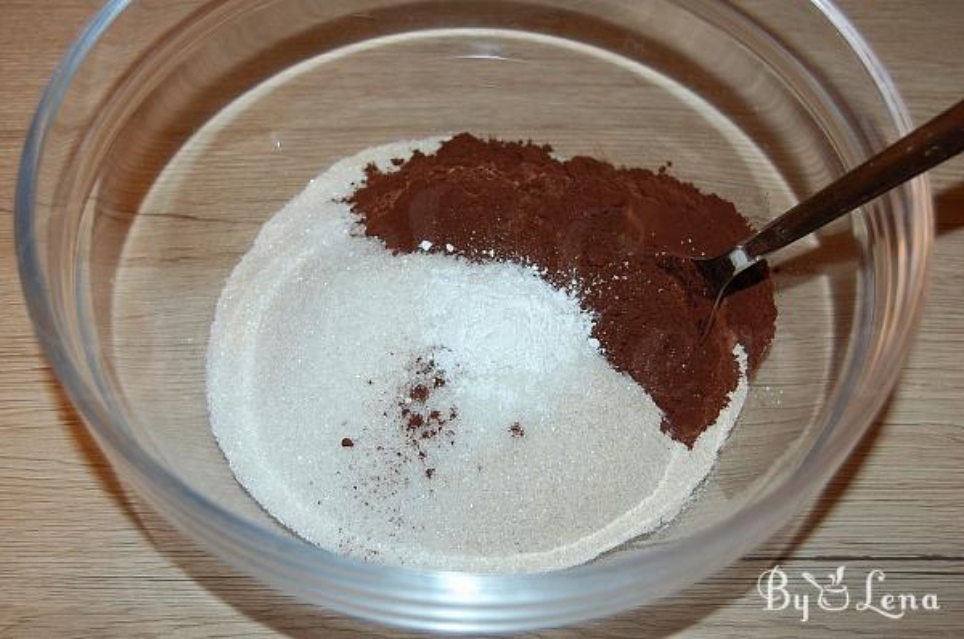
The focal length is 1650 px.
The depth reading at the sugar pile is 42.3 centimeters.
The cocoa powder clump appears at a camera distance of 44.1 centimeters.
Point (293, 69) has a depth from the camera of 47.6 centimeters.
